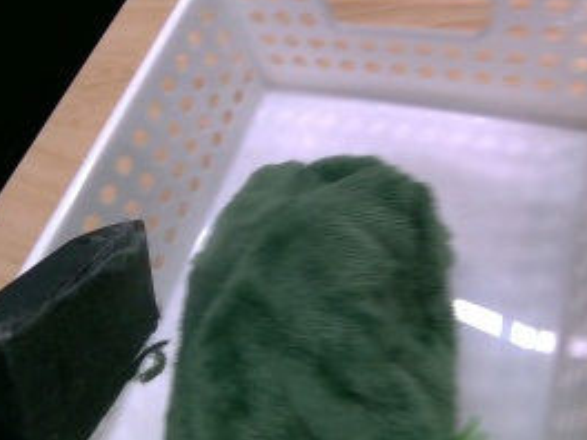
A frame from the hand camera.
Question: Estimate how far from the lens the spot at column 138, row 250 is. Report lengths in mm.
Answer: Close to 85 mm.

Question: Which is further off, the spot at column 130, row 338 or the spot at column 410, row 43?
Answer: That would be the spot at column 410, row 43.

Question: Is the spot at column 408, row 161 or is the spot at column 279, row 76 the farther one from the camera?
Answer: The spot at column 279, row 76.

